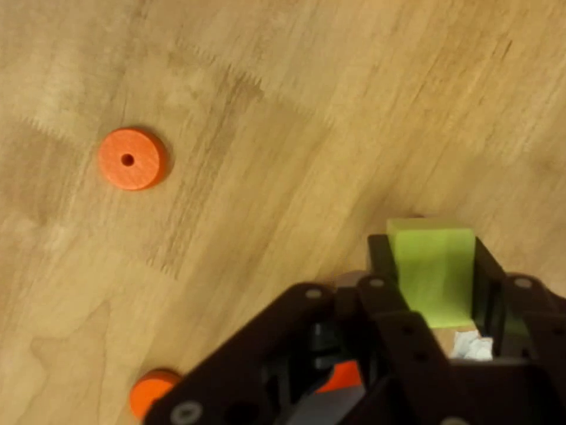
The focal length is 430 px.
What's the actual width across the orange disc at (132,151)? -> About 38 mm, judging by the image.
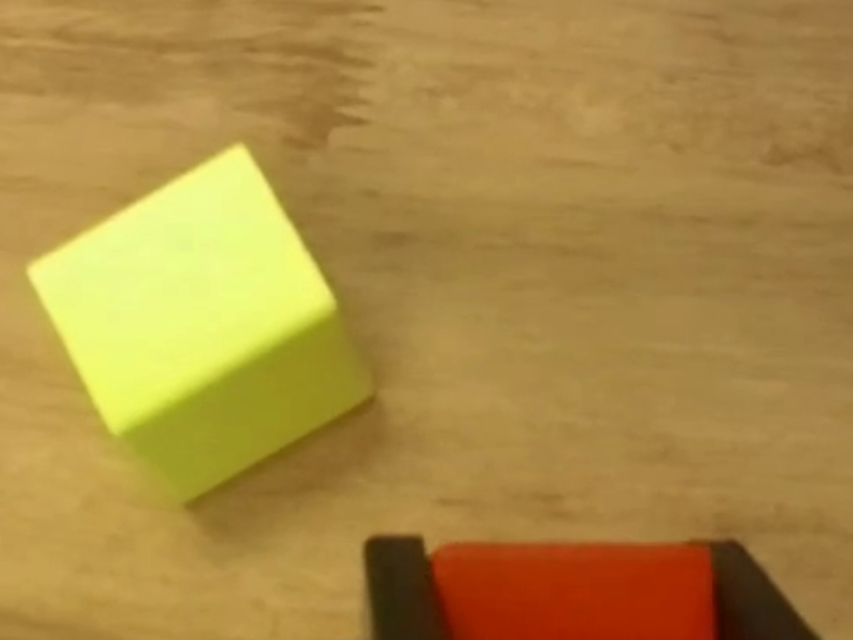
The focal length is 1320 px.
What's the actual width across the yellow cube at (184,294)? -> About 34 mm, judging by the image.
